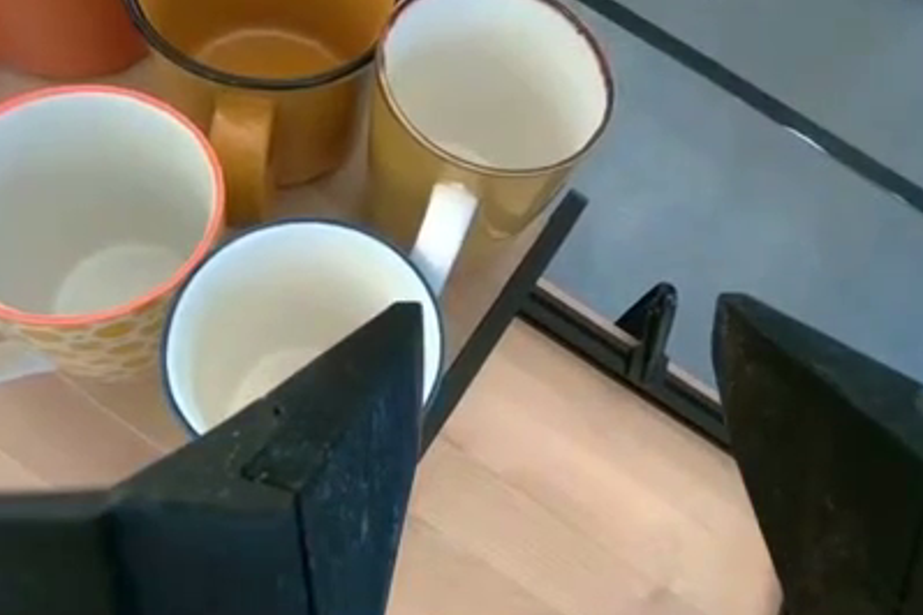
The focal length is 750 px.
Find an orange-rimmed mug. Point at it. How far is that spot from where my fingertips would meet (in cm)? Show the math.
Where the fingertips would meet: pixel (574, 341), depth ~ 10.9 cm
Orange-rimmed mug: pixel (70, 199), depth ~ 28.4 cm
Forward = object depth - fingertip depth = 28.4 - 10.9 = 17.5 cm
Right of the fingertips ~ -17.5 cm
Down from the fingertips ~ -2.4 cm
Distance = sqrt(forward**2 + right**2 + down**2) = sqrt(17.5**2 + (-17.5)**2 + (-2.4)**2) = 24.9 cm
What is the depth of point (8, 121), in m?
0.243
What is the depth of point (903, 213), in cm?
186.3
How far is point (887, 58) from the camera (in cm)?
211.7
